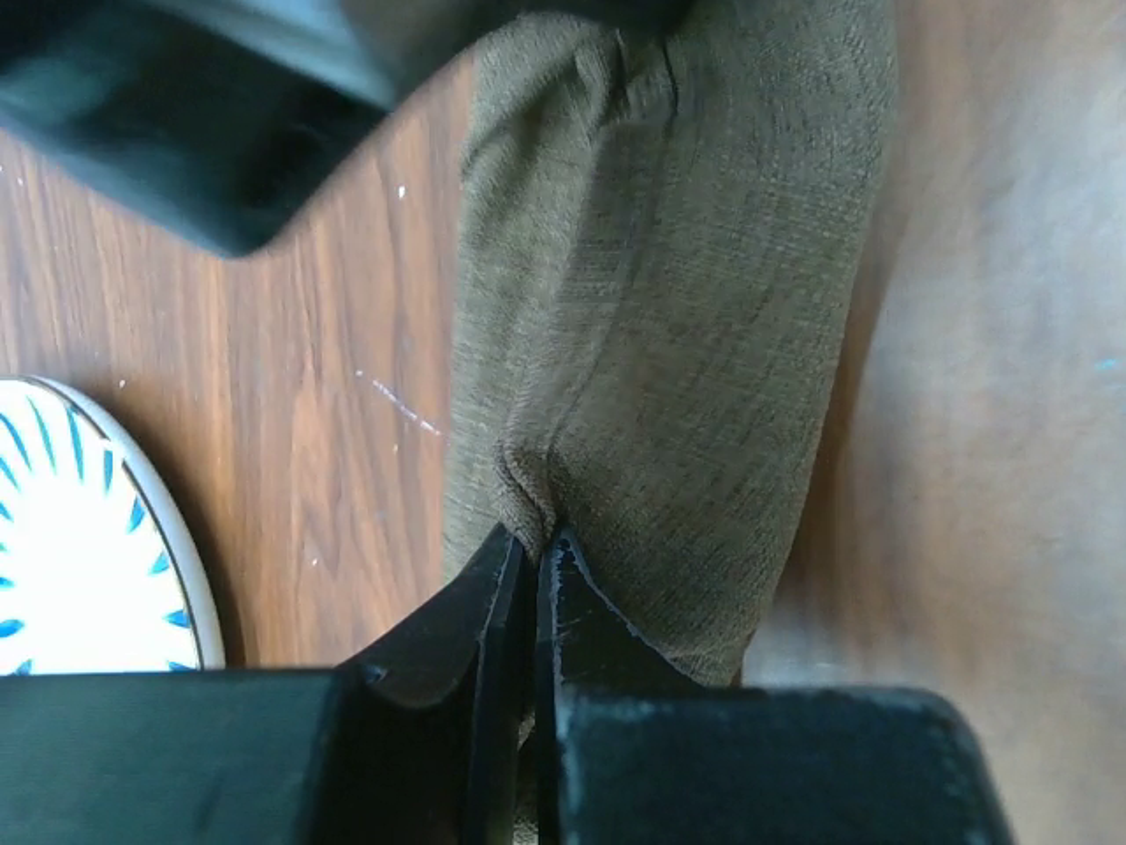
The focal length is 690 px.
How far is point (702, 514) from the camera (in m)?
0.138
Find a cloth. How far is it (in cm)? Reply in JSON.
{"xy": [671, 192], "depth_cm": 13.7}
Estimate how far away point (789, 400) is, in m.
0.134
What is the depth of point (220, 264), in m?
0.222
